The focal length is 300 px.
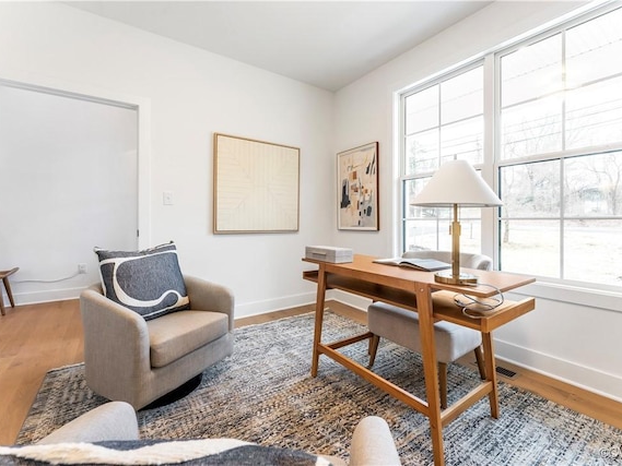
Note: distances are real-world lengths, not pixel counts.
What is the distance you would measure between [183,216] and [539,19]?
10.1 ft

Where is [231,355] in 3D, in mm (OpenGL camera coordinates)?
(-569, -876, -2132)

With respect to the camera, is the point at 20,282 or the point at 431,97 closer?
the point at 431,97

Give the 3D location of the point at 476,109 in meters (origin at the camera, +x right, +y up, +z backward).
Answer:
(1.35, 1.01, -2.38)

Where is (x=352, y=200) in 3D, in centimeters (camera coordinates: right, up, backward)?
(49, 38, -346)

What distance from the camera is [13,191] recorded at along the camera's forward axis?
355 cm

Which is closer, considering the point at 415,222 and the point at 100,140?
the point at 415,222

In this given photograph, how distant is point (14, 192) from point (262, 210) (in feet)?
9.82

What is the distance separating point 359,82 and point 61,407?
3.68 metres

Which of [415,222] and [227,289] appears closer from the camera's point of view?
[227,289]

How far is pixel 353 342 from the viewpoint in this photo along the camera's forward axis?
1975 millimetres

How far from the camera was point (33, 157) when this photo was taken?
11.9ft

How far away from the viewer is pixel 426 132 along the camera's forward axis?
2776mm

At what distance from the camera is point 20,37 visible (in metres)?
2.13

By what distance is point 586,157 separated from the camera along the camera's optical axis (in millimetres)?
1824

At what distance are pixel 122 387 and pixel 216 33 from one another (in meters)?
2.72

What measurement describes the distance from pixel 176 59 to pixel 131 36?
1.15 ft

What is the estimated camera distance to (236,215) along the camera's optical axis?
3032 millimetres

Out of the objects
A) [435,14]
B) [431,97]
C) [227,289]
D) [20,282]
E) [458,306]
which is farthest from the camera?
[20,282]

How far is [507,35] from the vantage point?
2.07 m

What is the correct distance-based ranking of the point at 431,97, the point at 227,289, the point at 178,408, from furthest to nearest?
the point at 431,97 > the point at 227,289 > the point at 178,408

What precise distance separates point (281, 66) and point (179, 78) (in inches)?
40.2

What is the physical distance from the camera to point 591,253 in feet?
5.94
